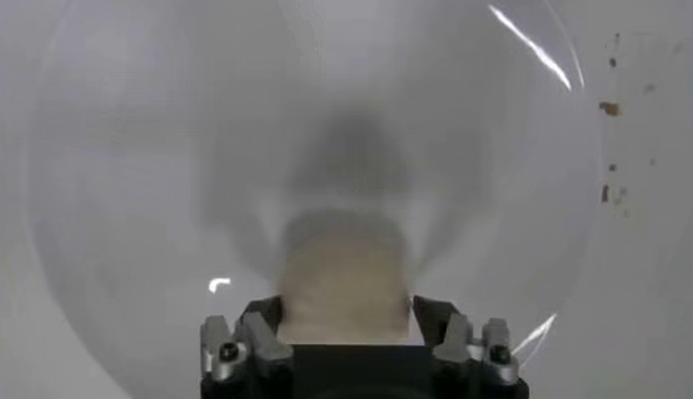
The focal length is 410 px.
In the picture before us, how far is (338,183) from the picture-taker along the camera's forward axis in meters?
0.246

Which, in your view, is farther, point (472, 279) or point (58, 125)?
point (472, 279)

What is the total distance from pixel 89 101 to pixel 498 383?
0.754 ft

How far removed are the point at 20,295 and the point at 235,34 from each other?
19.0 cm

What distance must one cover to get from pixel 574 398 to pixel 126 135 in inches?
12.86

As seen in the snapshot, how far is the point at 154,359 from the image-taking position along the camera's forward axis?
0.711ft

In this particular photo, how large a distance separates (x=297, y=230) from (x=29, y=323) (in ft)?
0.526

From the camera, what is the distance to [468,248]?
257mm

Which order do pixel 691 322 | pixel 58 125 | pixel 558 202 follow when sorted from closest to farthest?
pixel 58 125, pixel 558 202, pixel 691 322

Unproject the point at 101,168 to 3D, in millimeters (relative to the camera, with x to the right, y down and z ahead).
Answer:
(-131, -17, 215)

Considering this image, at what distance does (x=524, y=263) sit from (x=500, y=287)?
0.021 metres

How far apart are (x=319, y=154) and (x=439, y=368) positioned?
0.139 m

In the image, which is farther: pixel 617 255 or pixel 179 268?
pixel 617 255

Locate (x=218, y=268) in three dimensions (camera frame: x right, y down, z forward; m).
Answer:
(-0.074, 0.040, 0.234)

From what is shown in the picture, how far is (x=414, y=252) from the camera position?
0.837 ft

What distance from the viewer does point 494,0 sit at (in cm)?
24.0

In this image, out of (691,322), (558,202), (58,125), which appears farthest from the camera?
(691,322)

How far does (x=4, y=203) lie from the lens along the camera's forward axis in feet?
0.715

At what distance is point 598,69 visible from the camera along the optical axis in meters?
0.272

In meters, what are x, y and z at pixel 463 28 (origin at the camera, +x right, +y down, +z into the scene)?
(0.068, -0.100, 0.244)

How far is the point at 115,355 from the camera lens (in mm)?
210

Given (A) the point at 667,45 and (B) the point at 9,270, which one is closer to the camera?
(B) the point at 9,270

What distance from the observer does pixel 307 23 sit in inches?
9.19
